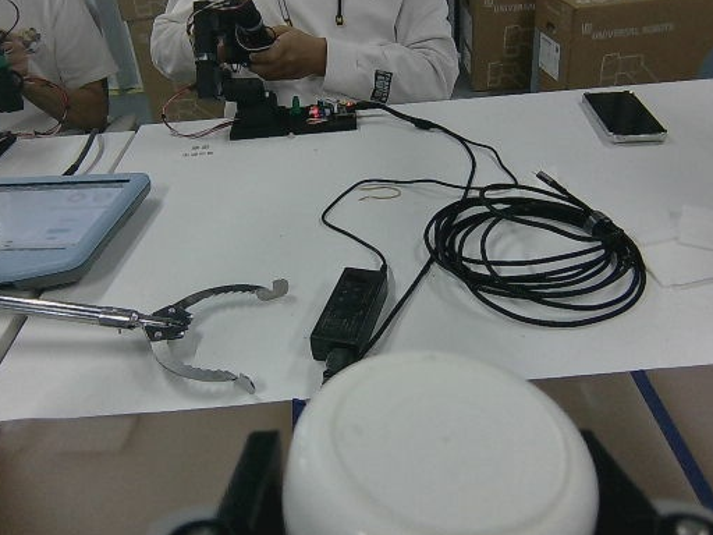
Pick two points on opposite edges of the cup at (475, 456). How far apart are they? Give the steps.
Real size ~ 5.9 cm
Edge pixels: (288, 456), (591, 456)
Size in pixels = 591 - 288 = 303 px
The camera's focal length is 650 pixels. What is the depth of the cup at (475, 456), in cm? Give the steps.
Depth = focal length * real size / size in pixels = 650 * 5.9 / 303 = 12.7 cm
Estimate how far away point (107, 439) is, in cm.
43.5
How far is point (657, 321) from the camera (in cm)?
60.4
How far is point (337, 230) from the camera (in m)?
0.76
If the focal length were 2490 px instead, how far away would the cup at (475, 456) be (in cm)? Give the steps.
Depth = focal length * real size / size in pixels = 2490 * 5.9 / 303 = 48.5 cm
